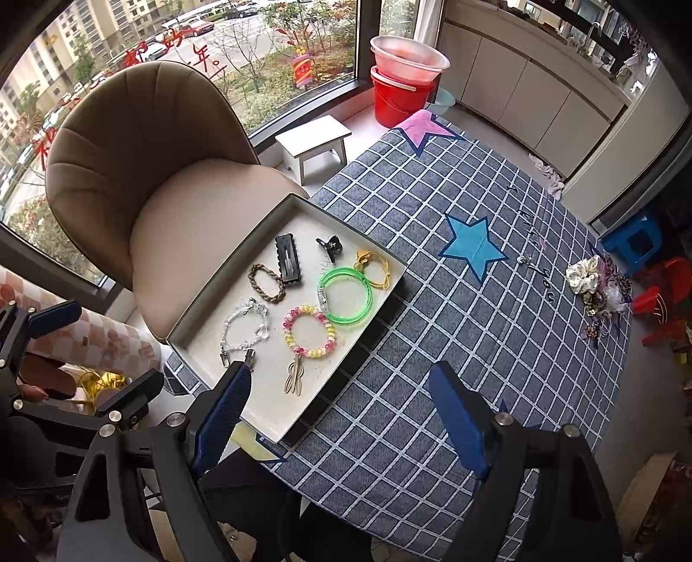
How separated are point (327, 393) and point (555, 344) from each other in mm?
398

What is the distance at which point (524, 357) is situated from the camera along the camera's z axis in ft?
1.13

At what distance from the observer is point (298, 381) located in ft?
1.10

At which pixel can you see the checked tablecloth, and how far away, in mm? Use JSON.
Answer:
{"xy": [433, 324], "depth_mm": 362}

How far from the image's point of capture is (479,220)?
0.42 meters

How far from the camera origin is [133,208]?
22.10 inches

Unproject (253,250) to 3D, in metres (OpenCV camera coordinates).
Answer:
(-0.131, -0.068, 0.388)

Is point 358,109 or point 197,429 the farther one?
point 358,109

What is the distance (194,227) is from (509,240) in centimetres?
67.5

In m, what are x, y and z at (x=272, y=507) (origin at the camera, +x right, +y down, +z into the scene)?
(-0.094, 0.301, 0.280)

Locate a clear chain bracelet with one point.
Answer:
[245,324]

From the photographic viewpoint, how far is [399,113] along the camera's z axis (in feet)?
3.68

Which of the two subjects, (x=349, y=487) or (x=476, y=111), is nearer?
(x=349, y=487)

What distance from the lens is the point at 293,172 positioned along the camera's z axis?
112.7cm

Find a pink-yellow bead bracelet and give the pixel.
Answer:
(309, 331)

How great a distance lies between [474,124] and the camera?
4.216ft

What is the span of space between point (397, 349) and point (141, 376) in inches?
12.02

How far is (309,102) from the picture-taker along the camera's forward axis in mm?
1076

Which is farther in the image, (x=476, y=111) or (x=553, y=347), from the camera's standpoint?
(x=476, y=111)

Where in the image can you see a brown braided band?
(266, 281)

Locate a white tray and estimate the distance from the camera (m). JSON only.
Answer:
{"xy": [381, 298], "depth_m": 0.370}

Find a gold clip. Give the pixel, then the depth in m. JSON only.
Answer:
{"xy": [294, 378], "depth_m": 0.335}

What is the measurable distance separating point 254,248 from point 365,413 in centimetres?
28.8
